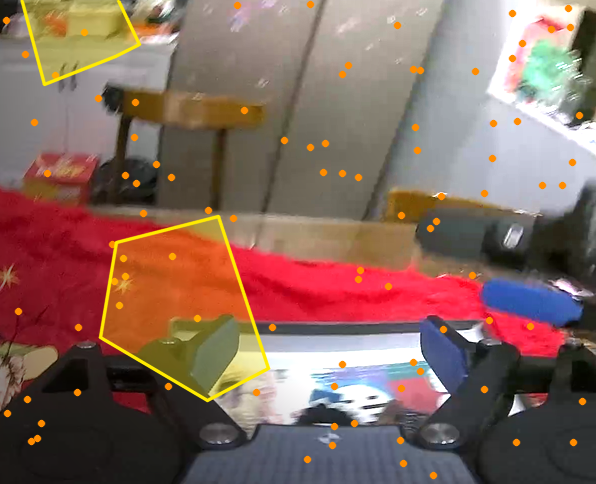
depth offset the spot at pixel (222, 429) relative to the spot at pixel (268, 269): -358 millimeters
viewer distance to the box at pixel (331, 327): 338 millimeters
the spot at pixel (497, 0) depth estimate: 1034 millimeters
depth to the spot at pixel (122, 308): 330 millimeters
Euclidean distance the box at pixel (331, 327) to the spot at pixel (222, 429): 282 millimeters
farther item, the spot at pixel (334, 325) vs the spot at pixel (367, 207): the spot at pixel (367, 207)
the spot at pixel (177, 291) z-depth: 368 millimeters
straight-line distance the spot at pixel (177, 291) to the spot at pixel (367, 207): 1505 millimeters
